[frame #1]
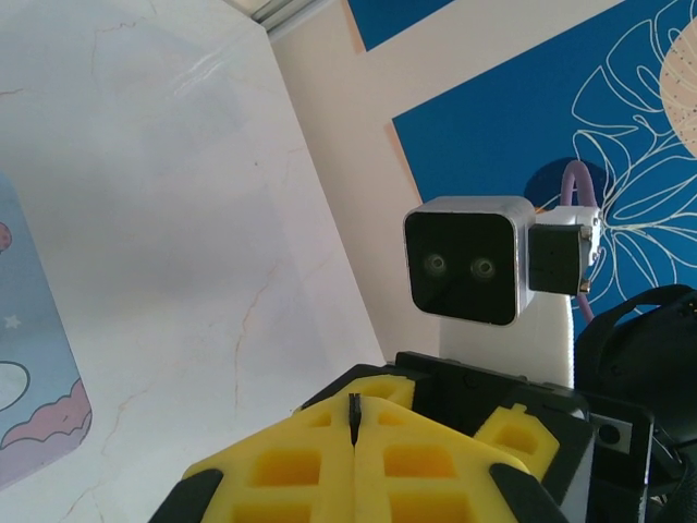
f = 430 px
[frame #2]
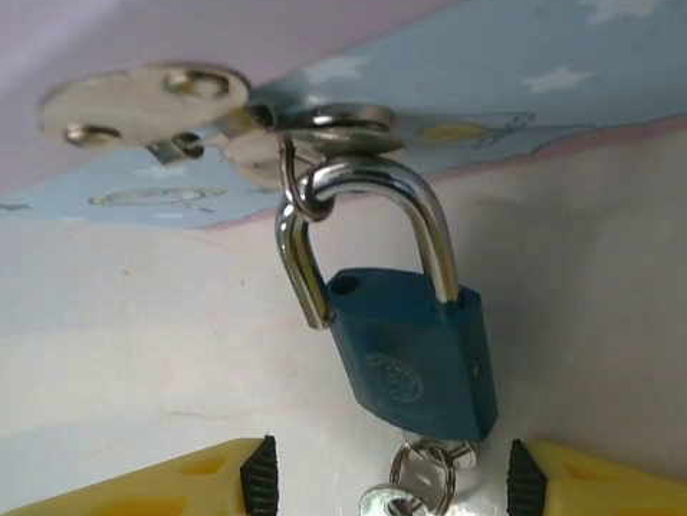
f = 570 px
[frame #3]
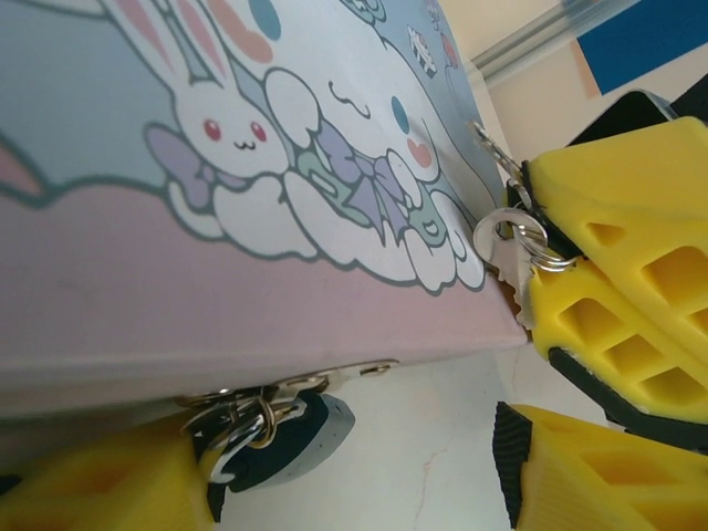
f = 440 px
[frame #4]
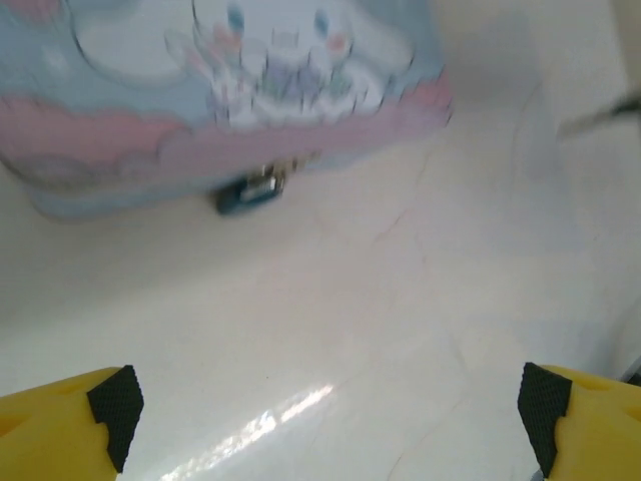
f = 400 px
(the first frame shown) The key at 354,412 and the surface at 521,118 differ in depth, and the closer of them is the key at 354,412.
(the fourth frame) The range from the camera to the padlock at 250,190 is 16.7 centimeters.
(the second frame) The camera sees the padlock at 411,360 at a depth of 8.3 centimeters.
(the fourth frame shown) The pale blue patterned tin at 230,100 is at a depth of 12.4 centimeters.
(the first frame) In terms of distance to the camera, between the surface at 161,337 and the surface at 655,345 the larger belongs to the surface at 161,337.
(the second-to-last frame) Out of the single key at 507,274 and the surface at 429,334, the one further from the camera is the single key at 507,274.
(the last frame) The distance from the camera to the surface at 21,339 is 14.8 centimeters.
